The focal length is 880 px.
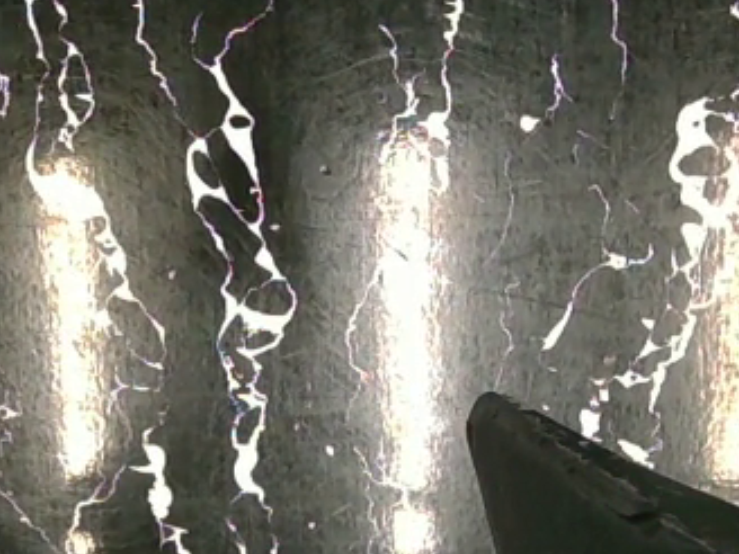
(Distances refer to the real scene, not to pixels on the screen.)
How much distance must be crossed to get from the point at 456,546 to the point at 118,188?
180 millimetres

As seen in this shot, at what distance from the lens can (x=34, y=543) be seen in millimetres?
310

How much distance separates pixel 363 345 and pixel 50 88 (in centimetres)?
13.9

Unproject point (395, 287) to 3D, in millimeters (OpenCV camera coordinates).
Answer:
(8, 4, 312)

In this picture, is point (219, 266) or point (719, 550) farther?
point (219, 266)

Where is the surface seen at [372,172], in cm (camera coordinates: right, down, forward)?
(0.0, -3.5, 30.4)

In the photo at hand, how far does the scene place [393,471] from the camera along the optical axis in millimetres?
323

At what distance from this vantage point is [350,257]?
1.010ft

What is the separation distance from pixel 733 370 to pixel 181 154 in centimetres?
21.0

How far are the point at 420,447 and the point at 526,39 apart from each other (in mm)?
145

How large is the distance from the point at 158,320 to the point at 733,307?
20.2cm

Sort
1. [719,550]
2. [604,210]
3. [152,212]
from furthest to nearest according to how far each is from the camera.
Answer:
[604,210], [152,212], [719,550]

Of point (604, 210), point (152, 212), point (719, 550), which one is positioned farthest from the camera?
point (604, 210)

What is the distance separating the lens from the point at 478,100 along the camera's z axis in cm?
30.5

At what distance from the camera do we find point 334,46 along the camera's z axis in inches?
11.62

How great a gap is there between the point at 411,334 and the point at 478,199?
0.052 m

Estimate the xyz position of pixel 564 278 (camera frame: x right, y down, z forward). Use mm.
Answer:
(66, 1, 319)

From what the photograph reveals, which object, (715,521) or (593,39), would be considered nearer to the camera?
(715,521)

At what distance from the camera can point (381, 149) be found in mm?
303

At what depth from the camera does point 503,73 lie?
30.4cm

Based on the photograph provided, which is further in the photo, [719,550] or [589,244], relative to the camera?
[589,244]

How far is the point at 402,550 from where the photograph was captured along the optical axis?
1.080ft

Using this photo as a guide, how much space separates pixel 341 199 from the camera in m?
0.304
